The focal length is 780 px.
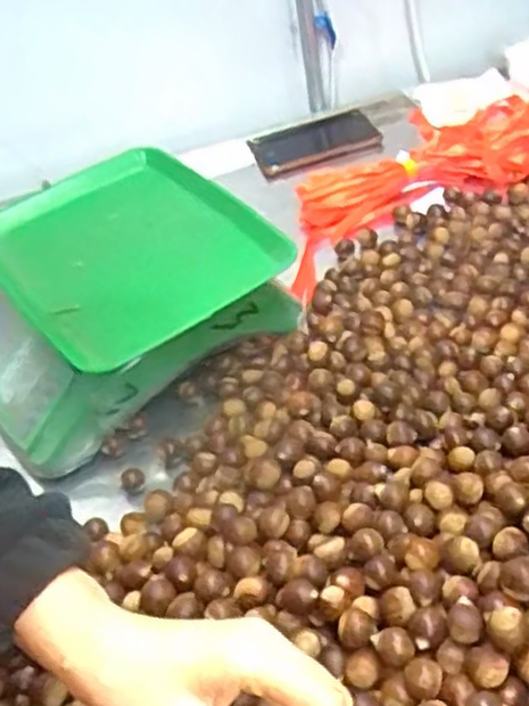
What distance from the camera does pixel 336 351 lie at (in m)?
0.70

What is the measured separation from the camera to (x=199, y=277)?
2.283 feet

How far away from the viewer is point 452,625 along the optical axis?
467 mm

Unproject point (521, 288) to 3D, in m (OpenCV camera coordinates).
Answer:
(0.252, -0.063, 0.744)

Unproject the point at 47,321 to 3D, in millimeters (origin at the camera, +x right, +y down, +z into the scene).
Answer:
(-180, -26, 656)

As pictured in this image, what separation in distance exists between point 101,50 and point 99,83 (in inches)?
1.48

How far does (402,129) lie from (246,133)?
0.21 m

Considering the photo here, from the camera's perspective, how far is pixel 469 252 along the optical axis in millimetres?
782

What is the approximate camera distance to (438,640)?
46.7 centimetres

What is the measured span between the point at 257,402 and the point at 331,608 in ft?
0.75

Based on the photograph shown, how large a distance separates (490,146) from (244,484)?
0.51 metres

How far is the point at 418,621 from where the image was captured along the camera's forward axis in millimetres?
474

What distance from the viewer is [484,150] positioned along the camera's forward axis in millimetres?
865

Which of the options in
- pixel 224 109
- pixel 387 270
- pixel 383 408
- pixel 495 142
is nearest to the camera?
pixel 383 408

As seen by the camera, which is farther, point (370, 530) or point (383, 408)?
point (383, 408)

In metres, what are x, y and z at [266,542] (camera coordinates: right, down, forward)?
(0.002, 0.133, 0.554)

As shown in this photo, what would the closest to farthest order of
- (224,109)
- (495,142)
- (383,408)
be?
(383,408) < (495,142) < (224,109)

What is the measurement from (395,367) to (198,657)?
0.37 metres

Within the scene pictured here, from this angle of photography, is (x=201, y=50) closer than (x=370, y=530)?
No

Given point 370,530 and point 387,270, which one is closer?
point 370,530

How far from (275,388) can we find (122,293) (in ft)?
0.53

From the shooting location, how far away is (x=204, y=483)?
630 millimetres

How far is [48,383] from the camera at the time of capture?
0.68 m
